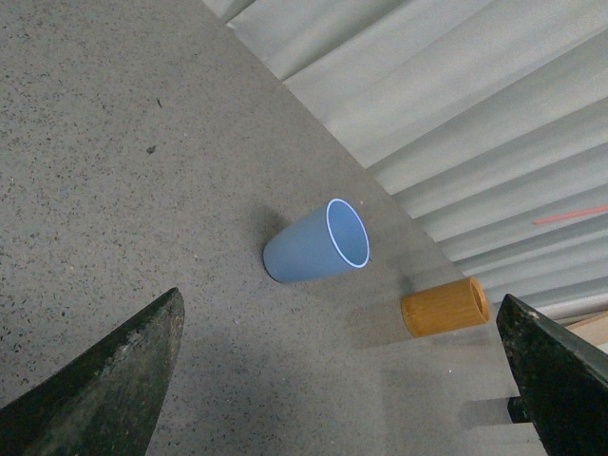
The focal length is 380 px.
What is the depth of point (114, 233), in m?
0.30
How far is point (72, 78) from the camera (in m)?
0.32
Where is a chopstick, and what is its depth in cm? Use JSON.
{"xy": [570, 215], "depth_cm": 86.1}
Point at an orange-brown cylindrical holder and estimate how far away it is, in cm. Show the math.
Location: (446, 306)
Edges: (402, 318), (486, 298)
Size in pixels = sqrt((486 - 402)^2 + (318 - 298)^2) = 86 px
True size: about 14.4 cm
Distance from the camera = focal length * true size / size in pixels = 380 * 14.4 / 86 = 63.6 cm
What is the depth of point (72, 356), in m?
0.24
